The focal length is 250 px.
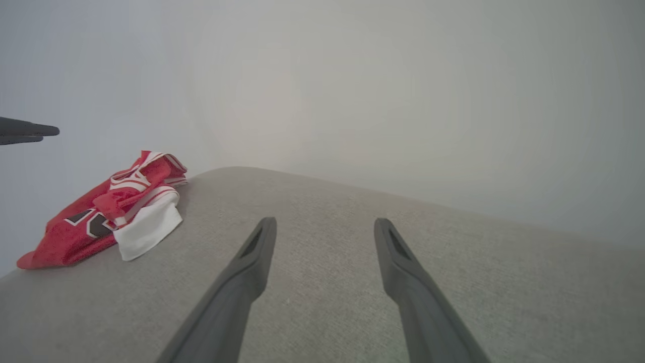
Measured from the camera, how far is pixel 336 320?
0.17 metres

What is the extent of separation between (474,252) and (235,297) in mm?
211

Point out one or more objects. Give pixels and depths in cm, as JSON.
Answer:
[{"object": "garment", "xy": [110, 217], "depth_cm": 28.6}]

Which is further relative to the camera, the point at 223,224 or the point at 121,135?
the point at 121,135

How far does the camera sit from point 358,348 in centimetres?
15.6

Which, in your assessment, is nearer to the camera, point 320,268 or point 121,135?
point 320,268

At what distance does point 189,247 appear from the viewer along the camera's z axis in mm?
281

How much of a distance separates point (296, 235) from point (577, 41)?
0.37 m

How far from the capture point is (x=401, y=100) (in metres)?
0.40

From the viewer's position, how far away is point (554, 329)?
14.6 centimetres

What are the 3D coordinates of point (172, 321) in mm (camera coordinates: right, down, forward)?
(-120, 114, 197)

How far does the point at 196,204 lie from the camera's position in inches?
14.76

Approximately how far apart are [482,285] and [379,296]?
3.03 inches

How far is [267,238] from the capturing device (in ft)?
0.31

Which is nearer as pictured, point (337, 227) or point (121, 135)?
point (337, 227)

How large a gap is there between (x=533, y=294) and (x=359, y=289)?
122 mm

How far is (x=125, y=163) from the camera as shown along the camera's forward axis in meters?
0.79

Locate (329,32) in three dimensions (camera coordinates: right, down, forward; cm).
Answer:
(1.5, -25.2, 42.0)
